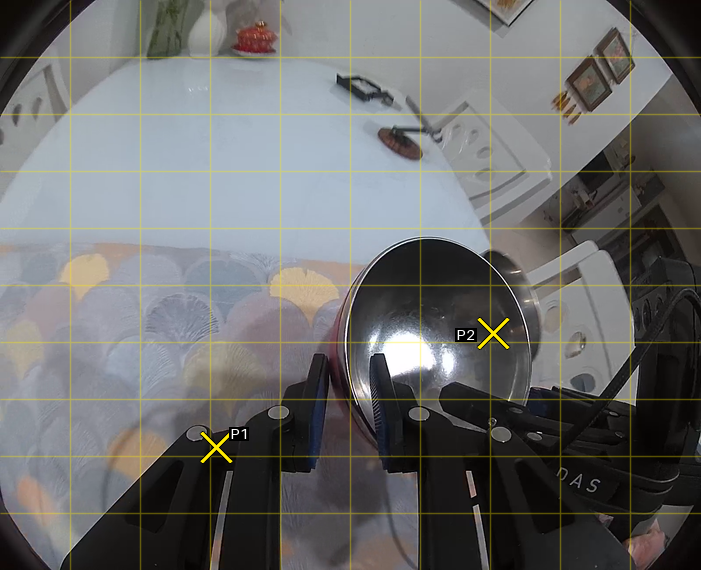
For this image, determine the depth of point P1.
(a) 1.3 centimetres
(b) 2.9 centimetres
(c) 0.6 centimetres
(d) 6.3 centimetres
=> (d)
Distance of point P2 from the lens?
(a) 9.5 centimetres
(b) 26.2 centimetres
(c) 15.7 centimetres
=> (c)
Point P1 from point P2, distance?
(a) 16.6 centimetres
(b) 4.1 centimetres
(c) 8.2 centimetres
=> (a)
